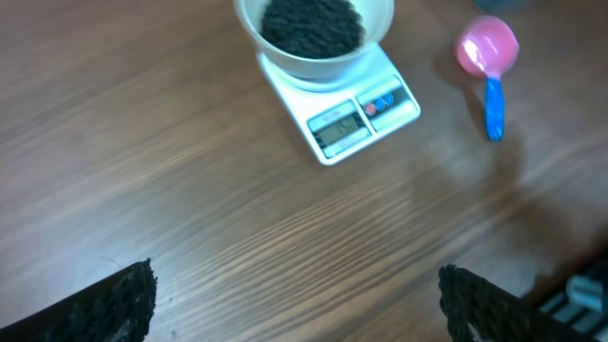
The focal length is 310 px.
The estimated distance from the point at (170,313) to the bowl at pixel (284,63) is 30.1 centimeters.
The scoop at pixel (487,47) appears at a camera distance of 41.3 centimeters.
Relative to the camera, the point at (255,217) sits at a depth of 36.8 centimeters.
Looking through the camera, the bowl at pixel (284,63) is about 33.1 centimeters away.
